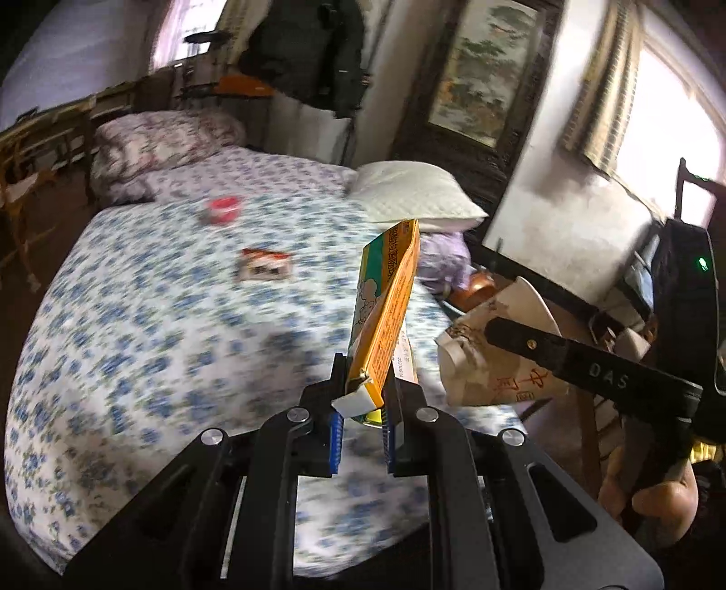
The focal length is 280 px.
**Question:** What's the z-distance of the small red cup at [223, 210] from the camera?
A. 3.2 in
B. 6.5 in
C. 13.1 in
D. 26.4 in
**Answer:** C. 13.1 in

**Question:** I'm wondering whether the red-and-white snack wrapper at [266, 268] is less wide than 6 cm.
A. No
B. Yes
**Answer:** B. Yes

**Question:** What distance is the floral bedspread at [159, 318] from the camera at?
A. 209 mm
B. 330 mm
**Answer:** A. 209 mm

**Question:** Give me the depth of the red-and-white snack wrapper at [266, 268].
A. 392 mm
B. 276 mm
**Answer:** B. 276 mm

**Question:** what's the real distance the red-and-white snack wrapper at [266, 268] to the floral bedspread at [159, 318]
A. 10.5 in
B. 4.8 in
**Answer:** B. 4.8 in

